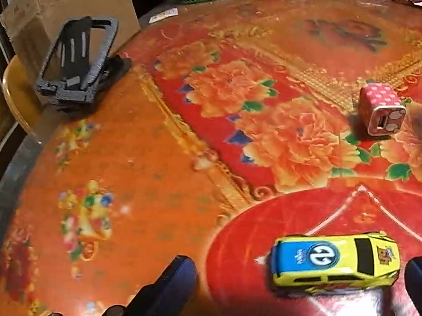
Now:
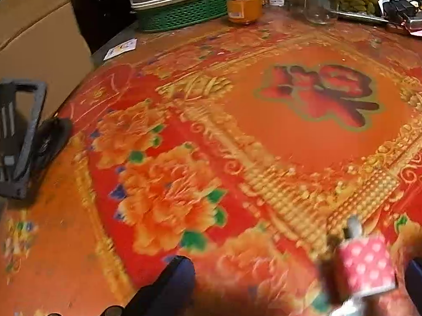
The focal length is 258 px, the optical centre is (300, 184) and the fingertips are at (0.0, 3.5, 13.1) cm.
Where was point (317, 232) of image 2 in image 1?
[345, 100]
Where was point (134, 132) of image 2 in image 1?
[194, 57]
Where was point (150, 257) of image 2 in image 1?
[216, 118]
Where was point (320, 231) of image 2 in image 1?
[348, 100]
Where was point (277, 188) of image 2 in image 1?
[314, 78]
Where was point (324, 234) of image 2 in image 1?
[350, 101]
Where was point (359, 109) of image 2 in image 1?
[372, 43]
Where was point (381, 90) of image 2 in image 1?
[388, 35]
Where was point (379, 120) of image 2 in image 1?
[387, 50]
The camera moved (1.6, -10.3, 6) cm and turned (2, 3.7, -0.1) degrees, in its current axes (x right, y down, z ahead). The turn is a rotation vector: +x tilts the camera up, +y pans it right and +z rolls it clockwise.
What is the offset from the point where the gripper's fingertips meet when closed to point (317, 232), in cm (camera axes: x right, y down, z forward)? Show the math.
Same point in image 1: (345, 100)
Lens distortion: small
Corrected for the turn = (345, 100) rotated by (-2, -3.7, 0.1) degrees = (328, 111)
Shift in y = 111 - 232 = -121 px
Pixels from centre = 111 - 184 = -73 px
Depth = (focal length * move down - pixels from centre * move ahead) / shift = (258 * (-10.3) - (-73) * 6) / (-121) = (-2657.4 - (-438)) / (-121) = -2219.4 / (-121) = 18.3 cm
Right of the camera = (x - centre x) * depth / focal length = (317 - 300) * 18.3 / 258 = 1.2 cm
Down from the camera = (y - centre y) * depth / focal length = (232 - 184) * 18.3 / 258 = 3.4 cm
From the fingertips = (right, down, depth) - fingertips = (1.2, 3.4, 18.3) - (0.0, 3.5, 13.1) = (1.2, -0.1, 5.2) cm
Would the fingertips close on that exact spot? no
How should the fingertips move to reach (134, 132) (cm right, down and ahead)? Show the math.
Same point in image 1: (194, 57)
Lens distortion: too large to triangulate
Estimated depth ≈ 22.4 cm
Right of the camera ≈ -17.3 cm
Down from the camera ≈ -5.4 cm
From the fingertips = (right, down, depth) - fingertips = (-17.3, -5.4, 22.4) - (0.0, 3.5, 13.1) = (-17.3, -8.9, 9.3) cm
Would the fingertips close on that exact spot? no
